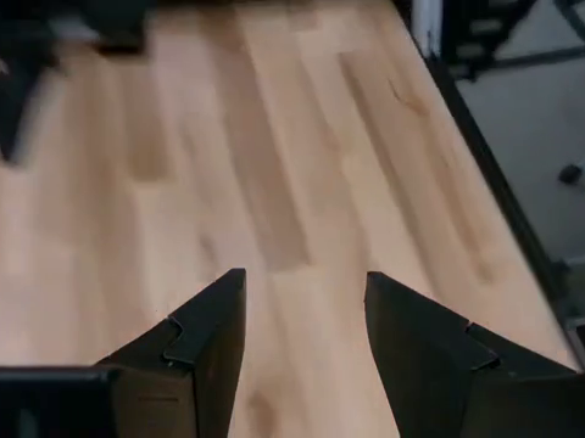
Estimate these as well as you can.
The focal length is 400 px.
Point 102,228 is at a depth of 314 millimeters.
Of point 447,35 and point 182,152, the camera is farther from point 447,35.
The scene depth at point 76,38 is 250 millimeters.
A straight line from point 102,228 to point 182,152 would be 94 millimeters long.
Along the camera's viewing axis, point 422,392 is 72 millimeters out.
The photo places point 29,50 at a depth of 227 millimeters.
